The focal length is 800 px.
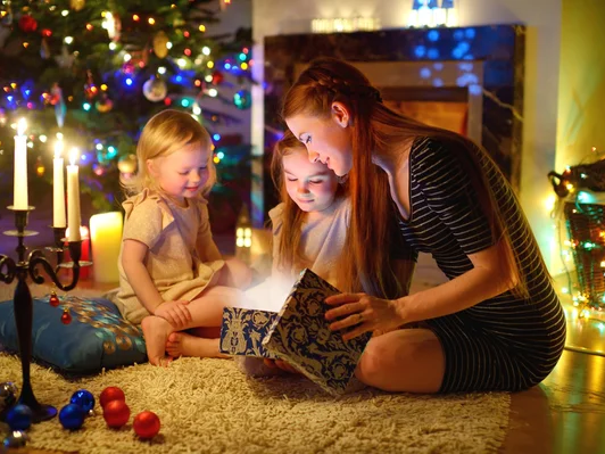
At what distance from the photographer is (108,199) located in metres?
3.66

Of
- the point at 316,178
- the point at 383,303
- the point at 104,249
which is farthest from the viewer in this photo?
the point at 104,249

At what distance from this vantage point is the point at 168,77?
12.3ft

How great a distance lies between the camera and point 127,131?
3655mm

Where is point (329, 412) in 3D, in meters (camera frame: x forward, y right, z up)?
(1.70, 0.06, -0.39)

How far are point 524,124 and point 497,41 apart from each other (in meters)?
0.38

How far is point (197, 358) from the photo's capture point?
6.92ft

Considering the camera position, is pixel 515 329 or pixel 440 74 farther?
pixel 440 74

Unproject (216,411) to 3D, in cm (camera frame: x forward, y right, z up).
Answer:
(172, -18, -40)

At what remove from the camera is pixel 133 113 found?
3.67 m

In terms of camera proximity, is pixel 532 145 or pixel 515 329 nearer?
pixel 515 329

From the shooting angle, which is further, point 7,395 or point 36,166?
point 36,166

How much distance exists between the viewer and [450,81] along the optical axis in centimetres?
360

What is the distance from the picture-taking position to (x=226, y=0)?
3671mm

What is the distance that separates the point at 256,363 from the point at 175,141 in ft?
2.25

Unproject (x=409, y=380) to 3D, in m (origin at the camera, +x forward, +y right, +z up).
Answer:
(1.80, 0.24, -0.35)

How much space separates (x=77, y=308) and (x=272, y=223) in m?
0.58

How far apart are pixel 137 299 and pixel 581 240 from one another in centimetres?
166

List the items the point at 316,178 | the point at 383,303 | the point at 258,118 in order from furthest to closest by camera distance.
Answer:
1. the point at 258,118
2. the point at 316,178
3. the point at 383,303

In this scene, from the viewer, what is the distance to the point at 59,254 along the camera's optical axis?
1680 millimetres

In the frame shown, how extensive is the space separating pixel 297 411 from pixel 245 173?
2310 millimetres

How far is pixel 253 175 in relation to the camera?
13.0 feet

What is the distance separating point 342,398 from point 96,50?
2319 millimetres
